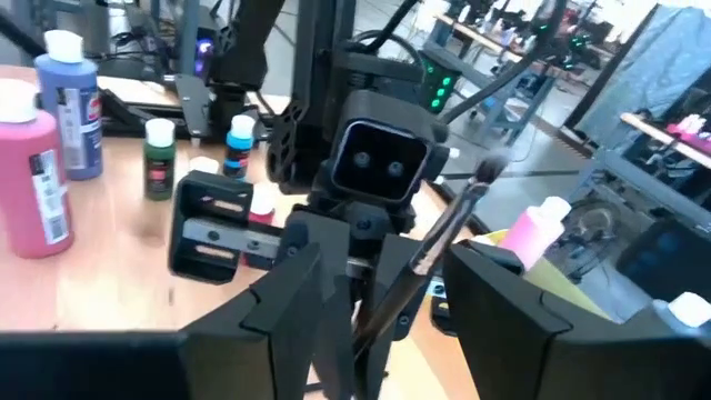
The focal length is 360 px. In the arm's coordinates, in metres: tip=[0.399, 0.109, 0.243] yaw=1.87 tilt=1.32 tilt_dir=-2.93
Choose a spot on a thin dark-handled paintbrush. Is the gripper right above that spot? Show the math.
Thin dark-handled paintbrush: pixel (438, 240)
Spot straight below the gripper: (350, 332)
Offset right in the picture: about 0.004 m
Offset up in the picture: about -0.012 m (measured in the arm's xy plane; from this camera angle, the point appears above the landing spot)
Picture right, in the arm's axes = (cos(yaw), sin(yaw)) = (cos(1.87), sin(1.87)) = (-0.295, 0.956)
Picture up, in the arm's axes = (-sin(yaw), cos(yaw)) = (-0.956, -0.295)
Move = offset right * picture right + offset up * picture up = 0.004 * (-0.295, 0.956) + (-0.012) * (-0.956, -0.295) = (0.010, 0.007) m
New position = tip + move = (0.399, 0.109) + (0.010, 0.007) = (0.409, 0.116) m
Length of the move = sqrt(0.010^2 + 0.007^2) = 0.012 m
Lined up (within 0.02 m)? 0.012 < 0.02, so yes
